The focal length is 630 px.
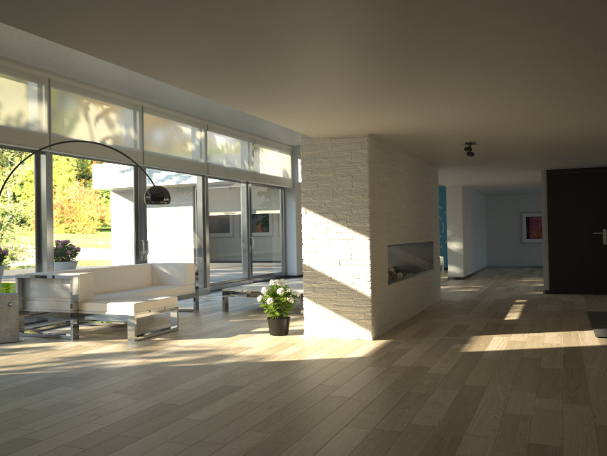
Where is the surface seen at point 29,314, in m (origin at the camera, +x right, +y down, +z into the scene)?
(-2.90, 0.92, 6.57)

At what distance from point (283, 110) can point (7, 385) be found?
2791 mm

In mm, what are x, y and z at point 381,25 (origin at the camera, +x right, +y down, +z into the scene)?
(352, -914, 2866)

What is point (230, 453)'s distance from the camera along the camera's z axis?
2.94 meters

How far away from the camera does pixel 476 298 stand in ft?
31.4

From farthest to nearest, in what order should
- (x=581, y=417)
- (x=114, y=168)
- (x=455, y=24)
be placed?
1. (x=114, y=168)
2. (x=581, y=417)
3. (x=455, y=24)

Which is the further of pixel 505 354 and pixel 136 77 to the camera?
pixel 136 77

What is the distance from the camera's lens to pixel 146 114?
30.9 feet

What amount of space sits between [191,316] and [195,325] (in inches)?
33.3

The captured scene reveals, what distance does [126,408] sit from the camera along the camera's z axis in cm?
372

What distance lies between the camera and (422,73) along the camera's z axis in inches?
148

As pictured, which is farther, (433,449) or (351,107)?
(351,107)

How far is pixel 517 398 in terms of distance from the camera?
3860mm

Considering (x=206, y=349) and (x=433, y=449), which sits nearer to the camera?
(x=433, y=449)

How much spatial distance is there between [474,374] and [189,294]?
4.62 meters

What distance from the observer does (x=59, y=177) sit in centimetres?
780

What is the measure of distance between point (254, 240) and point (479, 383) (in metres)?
9.33

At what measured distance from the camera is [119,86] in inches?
331

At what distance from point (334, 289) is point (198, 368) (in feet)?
5.78

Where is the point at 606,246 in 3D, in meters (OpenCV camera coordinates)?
(4.62, 0.28, 9.80)

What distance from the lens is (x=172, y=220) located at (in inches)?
399

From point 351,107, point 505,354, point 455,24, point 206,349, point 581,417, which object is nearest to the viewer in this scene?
point 455,24

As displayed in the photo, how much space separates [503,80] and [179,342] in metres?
3.76
